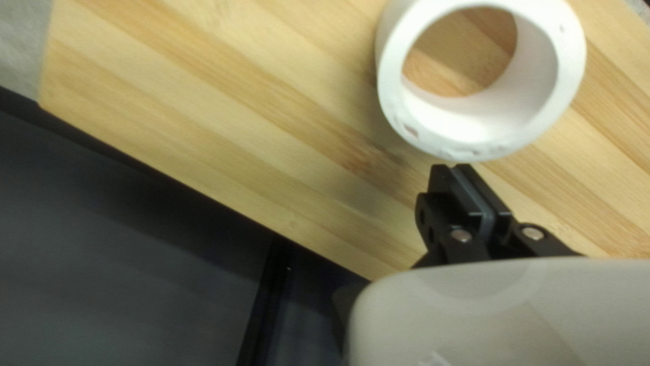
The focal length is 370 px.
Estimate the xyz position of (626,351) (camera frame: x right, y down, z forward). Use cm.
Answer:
(5.3, 2.9, 6.3)

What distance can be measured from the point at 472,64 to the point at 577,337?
122 mm

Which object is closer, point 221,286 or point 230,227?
point 221,286

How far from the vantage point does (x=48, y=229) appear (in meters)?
0.367

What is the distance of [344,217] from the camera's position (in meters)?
0.215

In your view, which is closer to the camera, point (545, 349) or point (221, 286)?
point (545, 349)

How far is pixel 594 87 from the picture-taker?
0.158m

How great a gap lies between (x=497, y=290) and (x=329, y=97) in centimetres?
11.8

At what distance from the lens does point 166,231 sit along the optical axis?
1.403 feet

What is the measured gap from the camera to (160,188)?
45.6cm

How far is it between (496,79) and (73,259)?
1.316 ft

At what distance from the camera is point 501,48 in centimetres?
15.2

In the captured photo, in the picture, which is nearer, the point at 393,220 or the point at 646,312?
the point at 646,312

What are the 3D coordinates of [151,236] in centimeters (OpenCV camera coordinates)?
(-19.6, 5.8, 41.6)

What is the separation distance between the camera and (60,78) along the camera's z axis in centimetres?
17.9

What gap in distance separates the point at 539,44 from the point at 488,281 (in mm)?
96

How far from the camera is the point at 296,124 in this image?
0.180 m

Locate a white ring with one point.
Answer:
[399,102]
